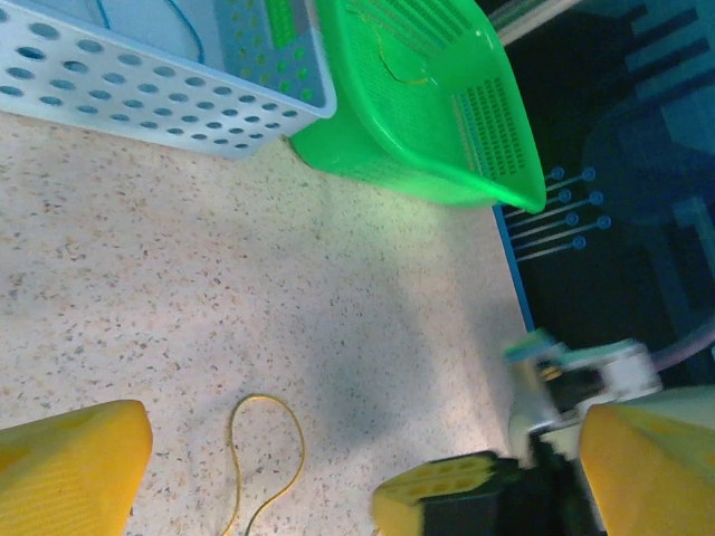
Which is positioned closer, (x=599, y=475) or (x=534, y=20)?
(x=599, y=475)

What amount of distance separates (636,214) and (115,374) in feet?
2.103

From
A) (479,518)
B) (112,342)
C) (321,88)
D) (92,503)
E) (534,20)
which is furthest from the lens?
(534,20)

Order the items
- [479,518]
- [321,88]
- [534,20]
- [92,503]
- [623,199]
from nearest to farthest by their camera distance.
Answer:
[92,503] → [479,518] → [321,88] → [623,199] → [534,20]

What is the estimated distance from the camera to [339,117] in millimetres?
286

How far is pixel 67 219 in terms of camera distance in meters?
0.209

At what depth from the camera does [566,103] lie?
0.646 meters

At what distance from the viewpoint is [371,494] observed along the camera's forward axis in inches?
12.21

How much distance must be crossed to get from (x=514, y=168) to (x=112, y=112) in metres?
0.467

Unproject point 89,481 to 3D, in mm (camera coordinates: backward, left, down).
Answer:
(-75, 47, 38)

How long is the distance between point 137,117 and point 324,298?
17.2 cm

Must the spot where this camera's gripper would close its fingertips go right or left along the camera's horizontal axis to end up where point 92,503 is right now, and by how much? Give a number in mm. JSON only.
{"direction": "left", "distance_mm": 48}

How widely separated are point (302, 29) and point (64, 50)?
5.70 inches

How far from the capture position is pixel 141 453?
0.091 m

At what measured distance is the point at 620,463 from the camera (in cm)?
8.0

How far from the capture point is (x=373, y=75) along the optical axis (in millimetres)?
472

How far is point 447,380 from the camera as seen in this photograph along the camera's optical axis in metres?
0.427

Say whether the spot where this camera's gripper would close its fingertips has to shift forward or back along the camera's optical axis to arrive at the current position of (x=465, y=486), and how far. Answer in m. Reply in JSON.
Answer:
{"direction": "forward", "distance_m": 0.117}

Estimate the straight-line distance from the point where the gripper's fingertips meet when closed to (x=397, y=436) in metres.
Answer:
0.276

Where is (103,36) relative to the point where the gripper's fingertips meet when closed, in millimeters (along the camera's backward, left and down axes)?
(-68, 96, -121)

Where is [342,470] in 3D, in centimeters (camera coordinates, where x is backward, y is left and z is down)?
(-29.6, 1.0, 13.9)

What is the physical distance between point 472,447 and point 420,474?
220 mm

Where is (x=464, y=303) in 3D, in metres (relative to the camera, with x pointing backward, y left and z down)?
(-0.499, -0.122, 0.041)

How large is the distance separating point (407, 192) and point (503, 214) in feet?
1.044

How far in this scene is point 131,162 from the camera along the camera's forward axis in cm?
24.2

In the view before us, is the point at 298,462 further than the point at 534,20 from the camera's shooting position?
No

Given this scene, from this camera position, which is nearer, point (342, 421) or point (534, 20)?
point (342, 421)
